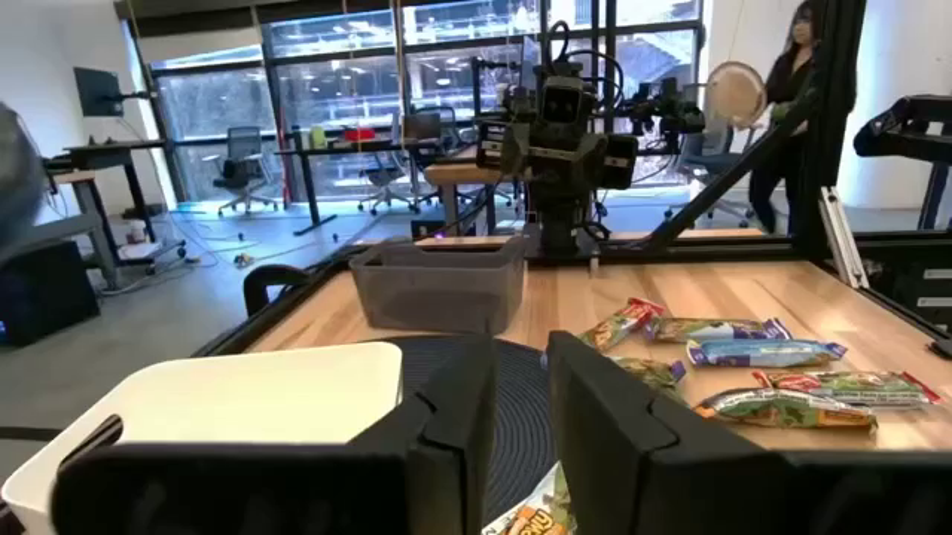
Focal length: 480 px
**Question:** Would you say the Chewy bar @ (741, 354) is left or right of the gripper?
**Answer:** Right!

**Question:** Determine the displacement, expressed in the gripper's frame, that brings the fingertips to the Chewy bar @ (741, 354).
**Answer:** Right 233 millimetres, down 169 millimetres, forward 298 millimetres

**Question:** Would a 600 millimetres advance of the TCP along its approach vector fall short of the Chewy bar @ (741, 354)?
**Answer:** No

